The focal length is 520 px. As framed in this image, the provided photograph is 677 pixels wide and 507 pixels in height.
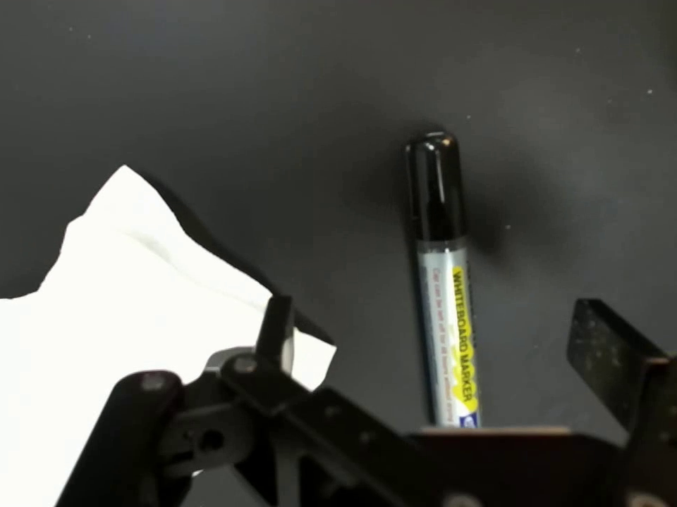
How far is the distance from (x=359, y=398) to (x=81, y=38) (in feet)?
0.54

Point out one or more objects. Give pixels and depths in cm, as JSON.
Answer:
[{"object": "marker", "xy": [443, 281], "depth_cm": 18.9}]

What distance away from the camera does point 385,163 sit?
184mm

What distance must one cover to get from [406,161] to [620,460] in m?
0.12

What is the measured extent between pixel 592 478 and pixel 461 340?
0.369 ft

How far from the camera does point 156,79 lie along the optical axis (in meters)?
0.17

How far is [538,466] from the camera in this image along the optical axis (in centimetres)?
8.7

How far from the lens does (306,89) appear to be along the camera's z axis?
0.17m

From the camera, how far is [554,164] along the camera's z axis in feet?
0.61

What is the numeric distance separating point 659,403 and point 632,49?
0.13 m

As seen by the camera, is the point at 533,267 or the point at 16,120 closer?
the point at 16,120

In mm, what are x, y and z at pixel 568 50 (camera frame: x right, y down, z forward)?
(77, -68, 173)

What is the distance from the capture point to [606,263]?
0.20 m

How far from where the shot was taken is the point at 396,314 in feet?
0.67

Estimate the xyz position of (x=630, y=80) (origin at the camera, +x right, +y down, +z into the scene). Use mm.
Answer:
(100, -59, 177)

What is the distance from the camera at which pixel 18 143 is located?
17.8cm

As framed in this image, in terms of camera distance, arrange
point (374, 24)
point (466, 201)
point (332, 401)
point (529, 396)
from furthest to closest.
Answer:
point (529, 396)
point (466, 201)
point (374, 24)
point (332, 401)
